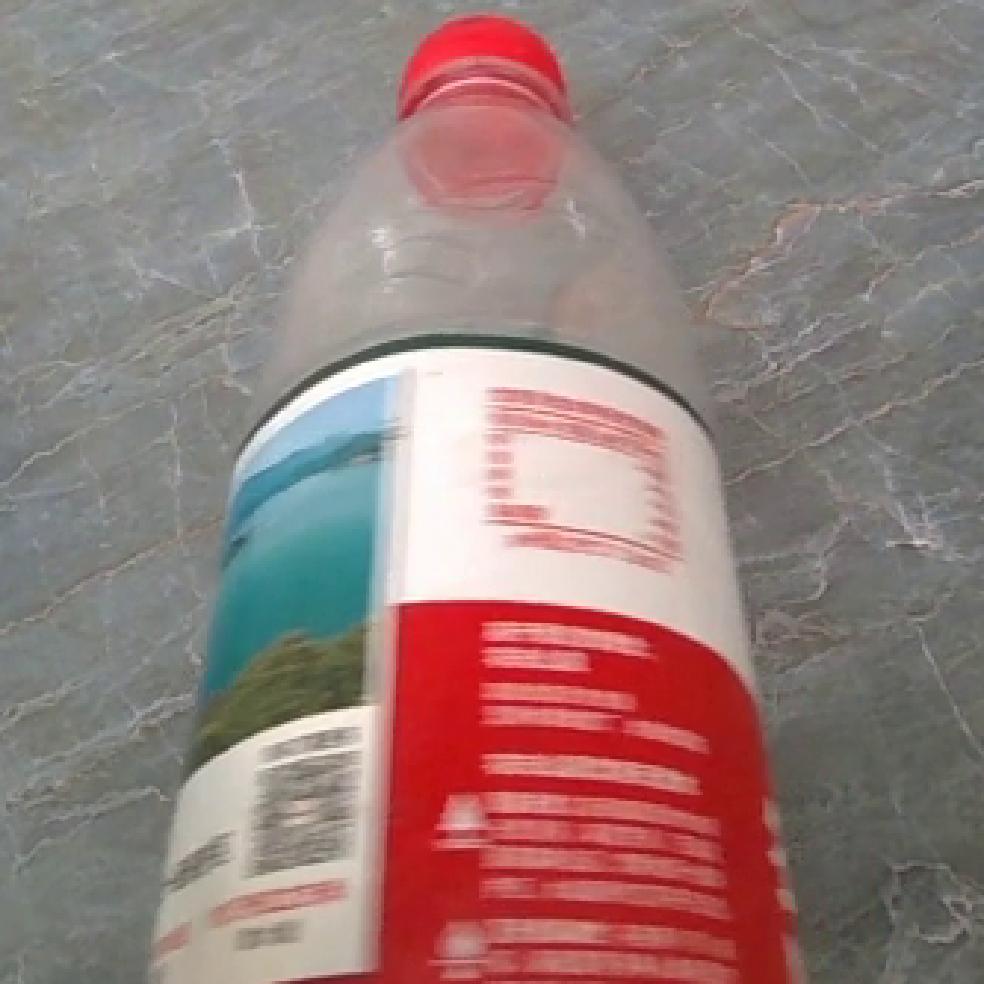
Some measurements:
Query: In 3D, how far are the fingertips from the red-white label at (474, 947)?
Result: 0.7 centimetres, roughly.
